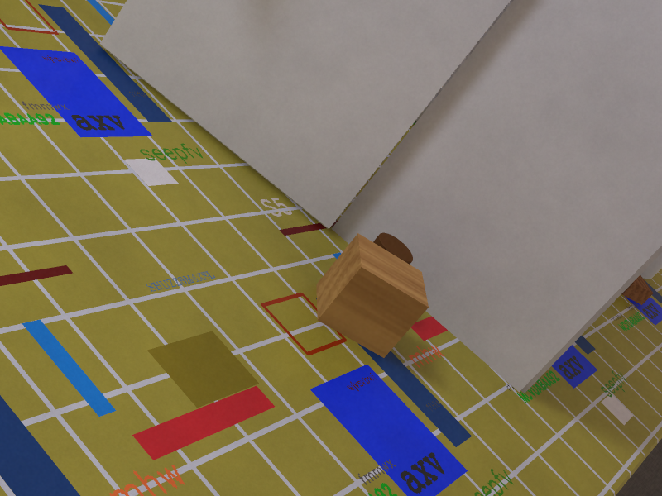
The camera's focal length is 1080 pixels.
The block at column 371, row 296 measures 5.8 cm across.
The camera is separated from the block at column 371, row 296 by 58.1 cm.
